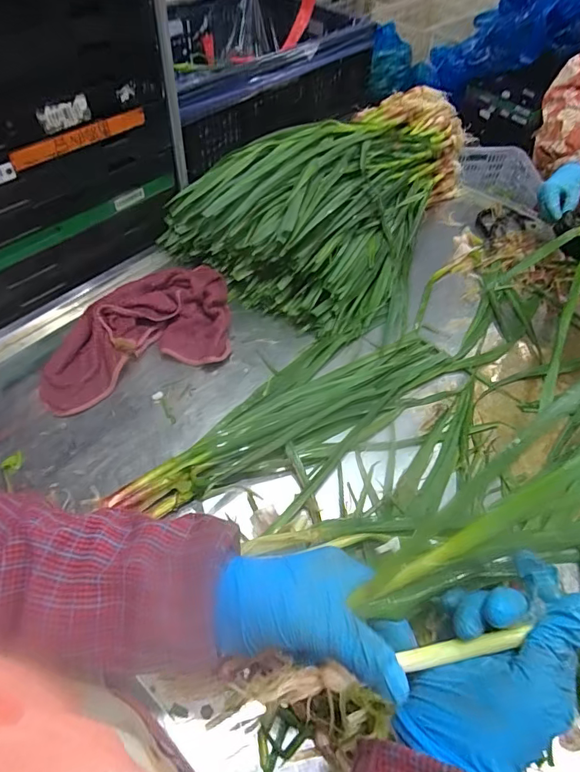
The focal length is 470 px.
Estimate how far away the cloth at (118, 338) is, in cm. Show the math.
Edges: (41, 372), (228, 304)
Physical size: about 30.6 cm
Size in the image = sqrt((228 - 41)^2 + (372 - 304)^2) = 199 px
Distance = focal length * physical size / size in the image = 470 * 30.6 / 199 = 72.3 cm
